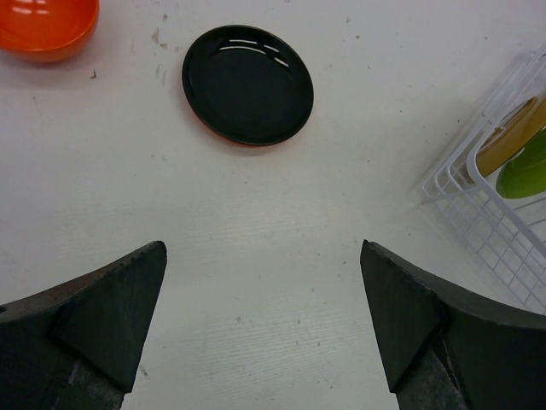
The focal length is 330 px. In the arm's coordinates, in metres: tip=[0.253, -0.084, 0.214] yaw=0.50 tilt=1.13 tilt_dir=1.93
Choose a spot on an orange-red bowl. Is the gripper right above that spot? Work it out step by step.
Orange-red bowl: at (40, 30)
Where the gripper would land: (211, 283)
Gap right in the picture ≈ -0.182 m
Gap up in the picture ≈ 0.238 m
Picture right, in the arm's axes = (cos(yaw), sin(yaw)) = (cos(0.50), sin(0.50)) = (0.878, 0.479)
Picture up, in the arm's axes = (-sin(yaw), cos(yaw)) = (-0.479, 0.878)
Move = gap right * picture right + gap up * picture up = -0.182 * (0.878, 0.479) + 0.238 * (-0.479, 0.878) = (-0.274, 0.122) m
Goal = tip + move = (0.253, -0.084) + (-0.274, 0.122) = (-0.021, 0.038) m
Length of the move = sqrt((-0.274)^2 + 0.122^2) = 0.300 m
Lined up (within 0.02 m)? 0.300 >= 0.02, so no
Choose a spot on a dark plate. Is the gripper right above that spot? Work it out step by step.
Dark plate: at (247, 83)
Where the gripper would land: (211, 283)
Gap right in the picture ≈ 0.027 m
Gap up in the picture ≈ 0.222 m
Picture right, in the arm's axes = (cos(yaw), sin(yaw)) = (cos(0.50), sin(0.50)) = (0.878, 0.479)
Picture up, in the arm's axes = (-sin(yaw), cos(yaw)) = (-0.479, 0.878)
Move = gap right * picture right + gap up * picture up = 0.027 * (0.878, 0.479) + 0.222 * (-0.479, 0.878) = (-0.083, 0.208) m
Goal = tip + move = (0.253, -0.084) + (-0.083, 0.208) = (0.170, 0.124) m
Length of the move = sqrt((-0.083)^2 + 0.208^2) = 0.224 m
Lined up (within 0.02 m)? 0.224 >= 0.02, so no
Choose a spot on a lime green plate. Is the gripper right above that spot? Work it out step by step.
Lime green plate: at (522, 177)
Where the gripper would land: (211, 283)
Gap right in the picture ≈ 0.319 m
Gap up in the picture ≈ 0.111 m
Picture right, in the arm's axes = (cos(yaw), sin(yaw)) = (cos(0.50), sin(0.50)) = (0.878, 0.479)
Picture up, in the arm's axes = (-sin(yaw), cos(yaw)) = (-0.479, 0.878)
Move = gap right * picture right + gap up * picture up = 0.319 * (0.878, 0.479) + 0.111 * (-0.479, 0.878) = (0.227, 0.250) m
Goal = tip + move = (0.253, -0.084) + (0.227, 0.250) = (0.480, 0.166) m
Length of the move = sqrt(0.227^2 + 0.250^2) = 0.338 m
Lined up (within 0.02 m)? 0.338 >= 0.02, so no
